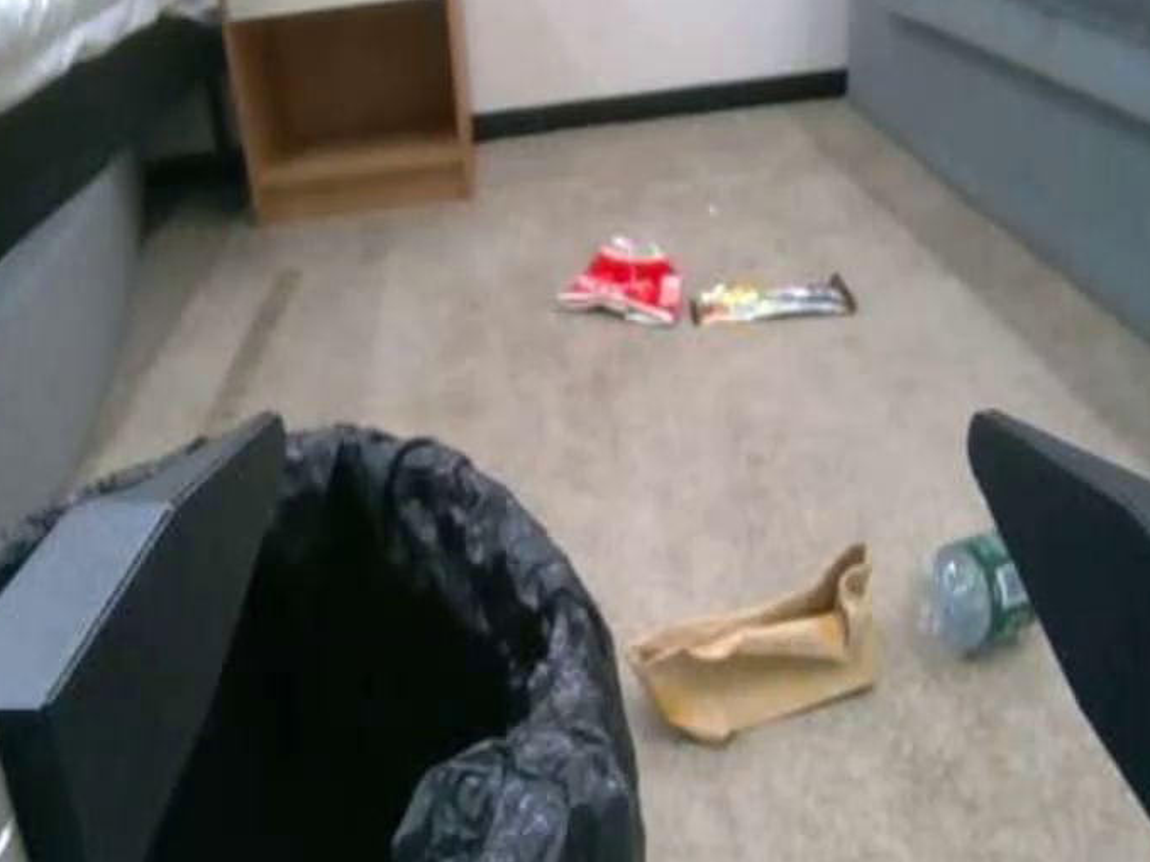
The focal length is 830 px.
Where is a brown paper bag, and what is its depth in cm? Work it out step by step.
Location: (725, 674)
Edge pixels: (658, 706), (871, 612)
Apparent size = √((871 - 658)² + (706 - 612)²) = 233 px
True size ≈ 16.4 cm
Depth = focal length × true size / apparent size = 830 × 16.4 / 233 = 58.4 cm
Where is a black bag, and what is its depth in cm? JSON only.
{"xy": [437, 705], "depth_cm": 36.5}
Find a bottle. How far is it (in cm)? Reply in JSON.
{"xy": [979, 595], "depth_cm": 59.4}
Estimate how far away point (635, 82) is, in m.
1.804
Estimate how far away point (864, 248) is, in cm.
121.9
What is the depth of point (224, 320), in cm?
121.7
